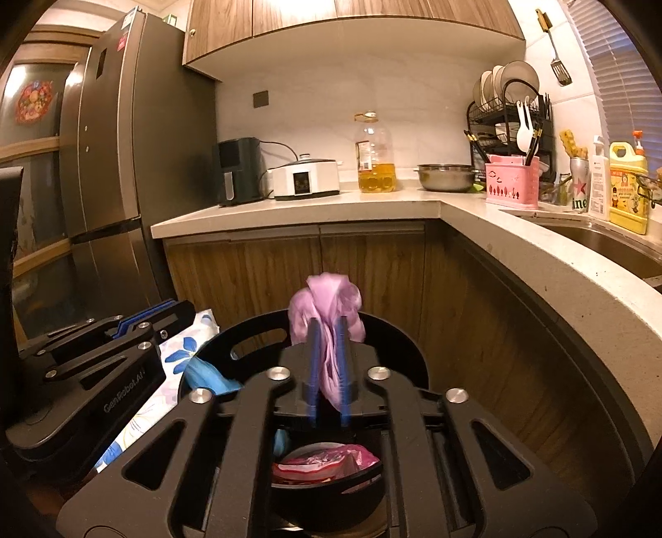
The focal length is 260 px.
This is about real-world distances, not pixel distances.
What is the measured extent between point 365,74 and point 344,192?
2.115ft

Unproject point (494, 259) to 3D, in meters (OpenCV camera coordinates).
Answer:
(0.275, -0.006, 0.351)

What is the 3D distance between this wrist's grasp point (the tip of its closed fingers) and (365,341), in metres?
0.172

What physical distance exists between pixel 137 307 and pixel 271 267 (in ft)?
1.945

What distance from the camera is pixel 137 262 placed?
0.711 metres

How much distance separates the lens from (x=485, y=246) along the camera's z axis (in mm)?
332

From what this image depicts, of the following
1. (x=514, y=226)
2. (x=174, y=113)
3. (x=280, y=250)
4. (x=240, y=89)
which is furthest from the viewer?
(x=240, y=89)

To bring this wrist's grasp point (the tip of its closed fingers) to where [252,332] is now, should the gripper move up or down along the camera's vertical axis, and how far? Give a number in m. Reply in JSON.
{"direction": "down", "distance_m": 0.048}

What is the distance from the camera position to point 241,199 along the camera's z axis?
999 mm

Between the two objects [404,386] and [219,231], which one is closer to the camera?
[404,386]

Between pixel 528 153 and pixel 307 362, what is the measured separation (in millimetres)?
639

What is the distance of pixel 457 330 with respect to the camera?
0.547 m

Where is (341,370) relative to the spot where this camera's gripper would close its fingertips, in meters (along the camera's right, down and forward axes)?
(0.004, 0.000, -0.050)

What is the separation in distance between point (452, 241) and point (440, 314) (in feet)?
0.753

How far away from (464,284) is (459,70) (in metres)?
1.140

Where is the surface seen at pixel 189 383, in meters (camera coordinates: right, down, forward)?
(-0.123, 0.107, 0.181)

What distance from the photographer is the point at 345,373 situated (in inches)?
3.07

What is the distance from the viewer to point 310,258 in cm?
73.0

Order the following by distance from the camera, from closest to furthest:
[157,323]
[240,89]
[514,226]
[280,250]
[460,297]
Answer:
[157,323], [514,226], [460,297], [280,250], [240,89]

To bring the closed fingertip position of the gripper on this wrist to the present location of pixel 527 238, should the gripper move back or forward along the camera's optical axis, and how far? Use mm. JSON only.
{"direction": "forward", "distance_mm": 93}

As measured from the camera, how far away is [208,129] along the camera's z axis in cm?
107.0

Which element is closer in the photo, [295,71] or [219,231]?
[219,231]

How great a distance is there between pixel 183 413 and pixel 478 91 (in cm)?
121.2

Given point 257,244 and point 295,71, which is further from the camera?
point 295,71

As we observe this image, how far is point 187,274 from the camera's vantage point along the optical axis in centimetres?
82.9

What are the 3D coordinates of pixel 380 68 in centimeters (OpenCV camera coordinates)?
(26.0, -95.4, 94.0)

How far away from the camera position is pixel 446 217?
54.8 centimetres
